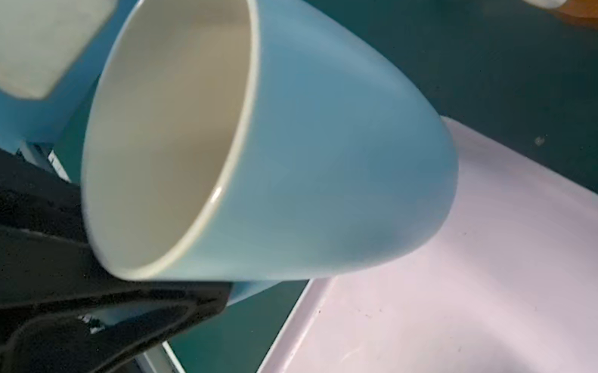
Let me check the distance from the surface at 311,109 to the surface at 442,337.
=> 19.5 cm
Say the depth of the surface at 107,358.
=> 16.8 cm
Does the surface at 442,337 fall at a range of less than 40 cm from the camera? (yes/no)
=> Yes
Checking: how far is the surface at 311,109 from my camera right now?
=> 12.8 cm
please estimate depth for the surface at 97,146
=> 16.8 cm
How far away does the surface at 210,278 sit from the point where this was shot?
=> 14.0 cm
